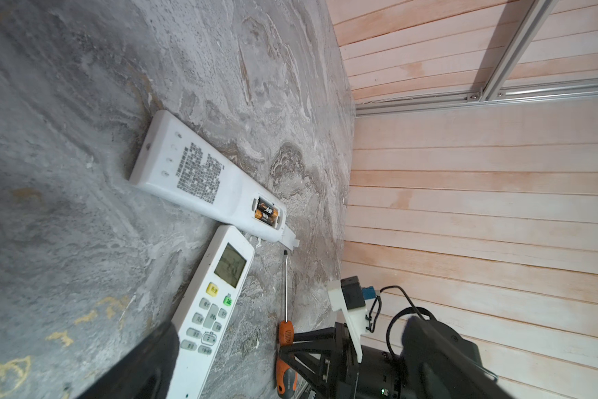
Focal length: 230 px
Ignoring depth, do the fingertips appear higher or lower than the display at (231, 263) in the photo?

Lower

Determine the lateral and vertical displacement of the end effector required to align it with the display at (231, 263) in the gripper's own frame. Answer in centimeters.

left by 5.1; down by 5.7

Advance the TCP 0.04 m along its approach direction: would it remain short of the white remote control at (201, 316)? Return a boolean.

True

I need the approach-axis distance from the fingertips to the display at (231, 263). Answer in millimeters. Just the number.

105

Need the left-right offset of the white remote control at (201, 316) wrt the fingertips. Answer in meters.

left by 0.066

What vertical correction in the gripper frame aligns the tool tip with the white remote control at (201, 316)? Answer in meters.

down by 0.068

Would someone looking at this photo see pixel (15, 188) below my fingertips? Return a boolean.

False

